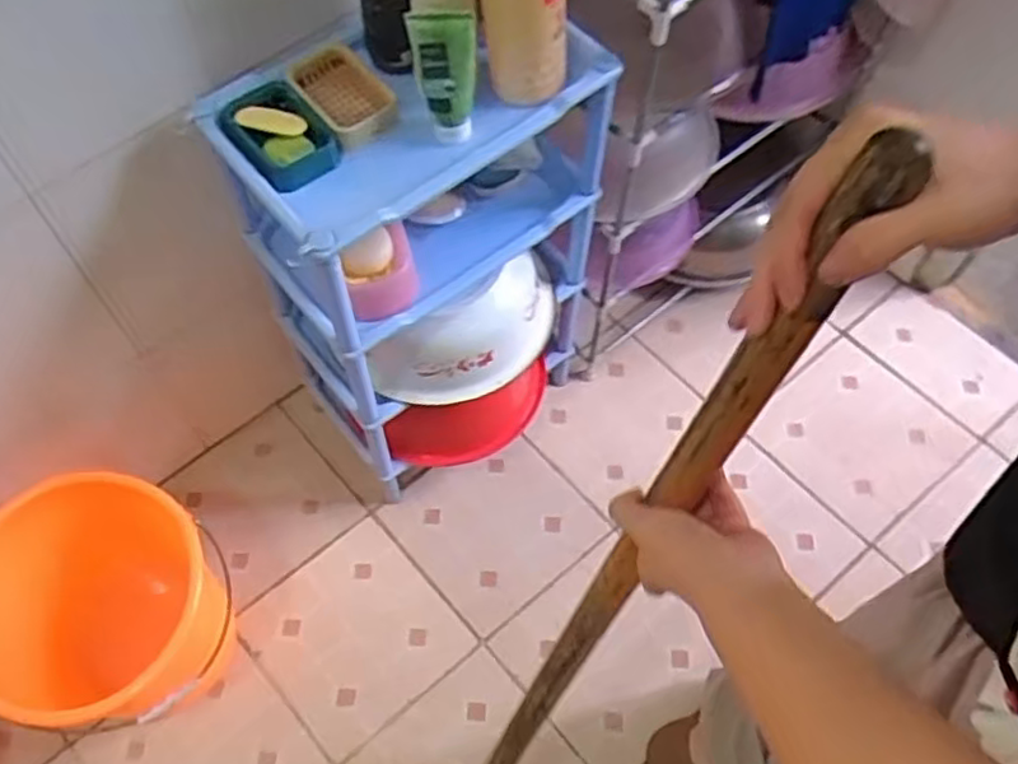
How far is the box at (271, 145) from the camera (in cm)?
87.8
